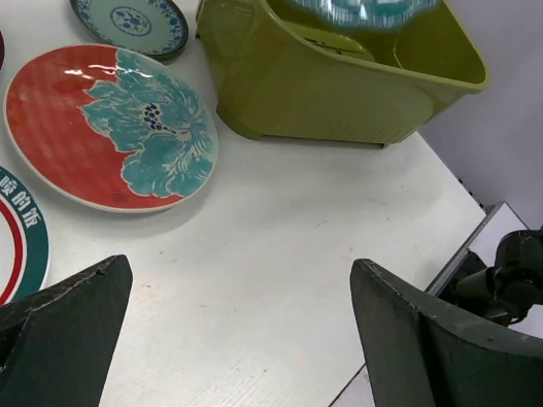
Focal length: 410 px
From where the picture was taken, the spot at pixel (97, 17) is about 50.6 centimeters away.
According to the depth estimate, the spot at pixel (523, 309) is 48.0 centimeters from the camera.
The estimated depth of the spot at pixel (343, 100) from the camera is 49.1 centimeters.
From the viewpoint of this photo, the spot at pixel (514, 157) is 72.0 centimeters away.
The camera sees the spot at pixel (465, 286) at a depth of 54.6 centimeters.
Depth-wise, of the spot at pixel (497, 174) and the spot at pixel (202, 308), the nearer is the spot at pixel (202, 308).
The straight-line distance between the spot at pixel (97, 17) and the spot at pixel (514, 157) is 69.3 centimeters.
